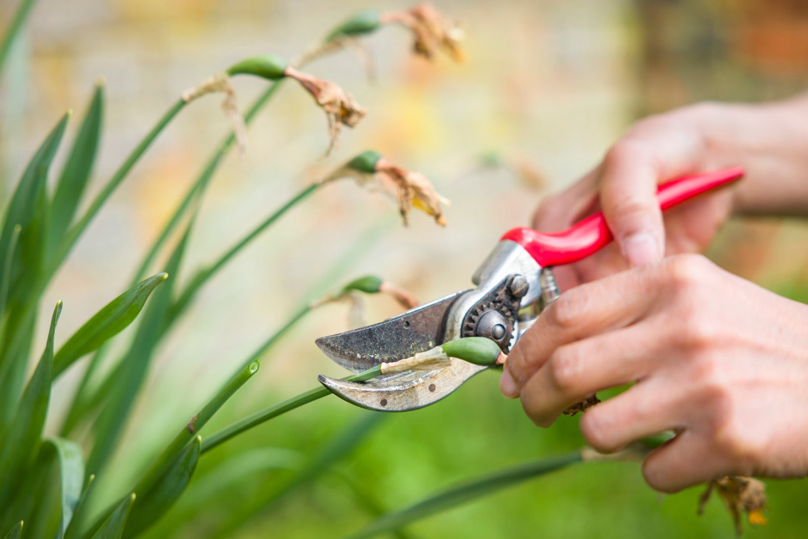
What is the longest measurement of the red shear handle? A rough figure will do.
I'd guess 121 mm.
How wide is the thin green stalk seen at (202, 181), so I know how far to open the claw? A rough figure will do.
Around 6 mm across.
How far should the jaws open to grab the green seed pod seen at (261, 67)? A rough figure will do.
Something like 8 mm.
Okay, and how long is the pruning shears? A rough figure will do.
It measures roughly 220 mm.
